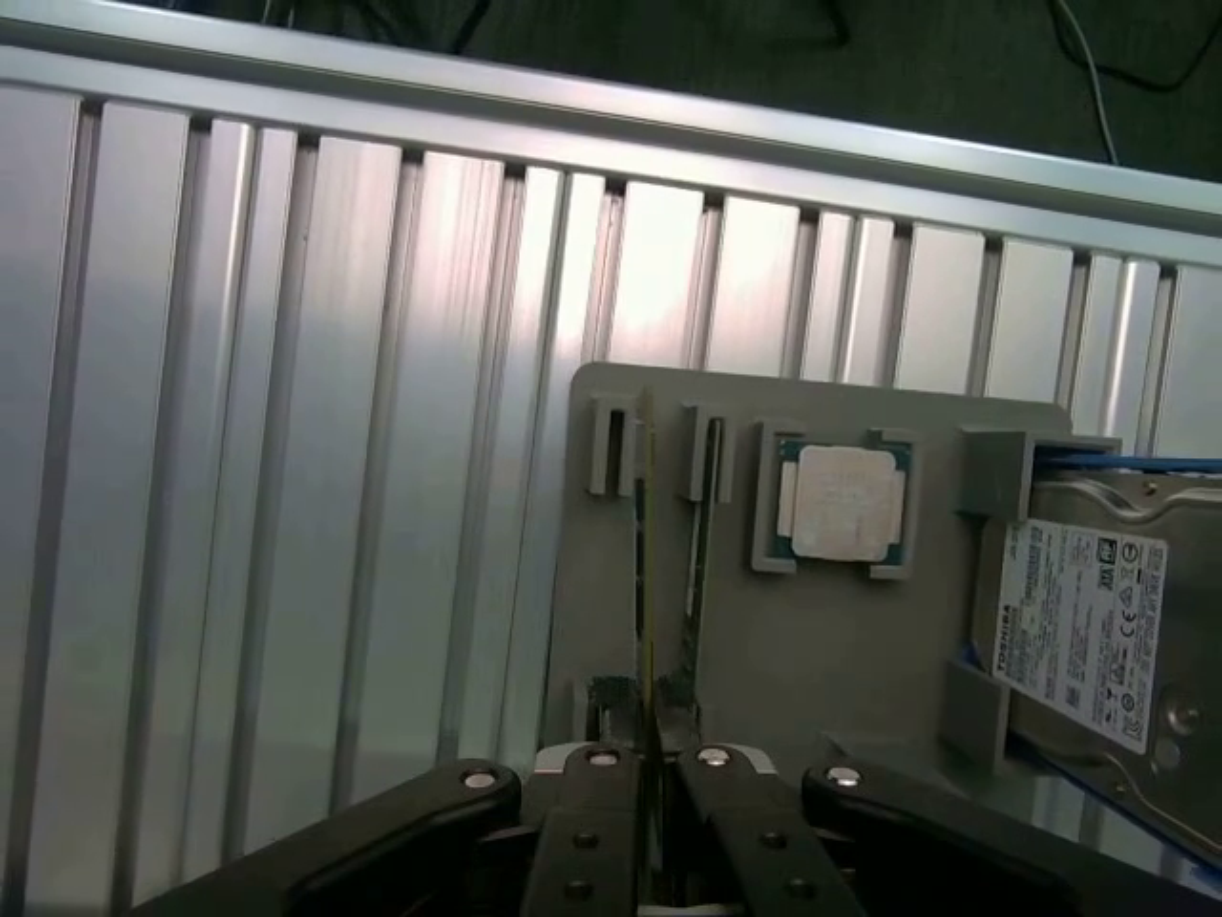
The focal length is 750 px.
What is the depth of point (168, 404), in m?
0.290
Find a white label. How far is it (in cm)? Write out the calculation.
Position in the image: (1079, 606)
Opposite edges: (1068, 715), (1088, 529)
Size in the image = √((1088 - 1068)² + (715 - 529)²) = 187 px
Physical size ≈ 6.0 cm
Distance from the camera = focal length · physical size / size in the image = 750 · 6.0 / 187 = 24.1 cm
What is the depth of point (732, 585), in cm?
29.7
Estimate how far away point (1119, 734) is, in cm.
21.9
